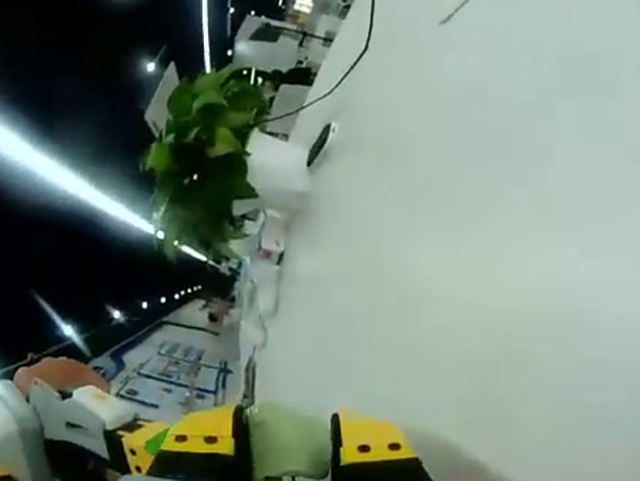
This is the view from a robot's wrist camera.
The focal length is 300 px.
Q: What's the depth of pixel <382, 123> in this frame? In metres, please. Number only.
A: 0.268
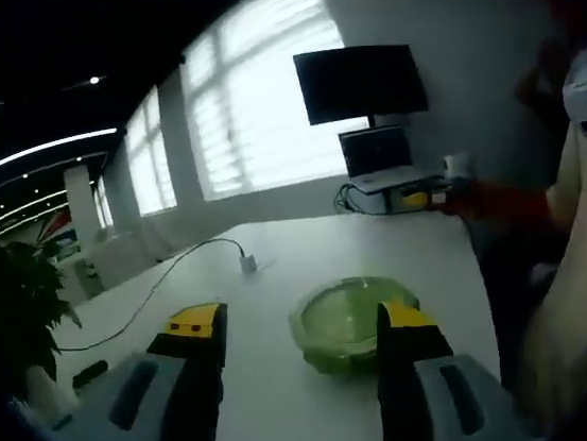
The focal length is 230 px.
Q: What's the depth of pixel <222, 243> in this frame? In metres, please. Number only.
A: 1.046
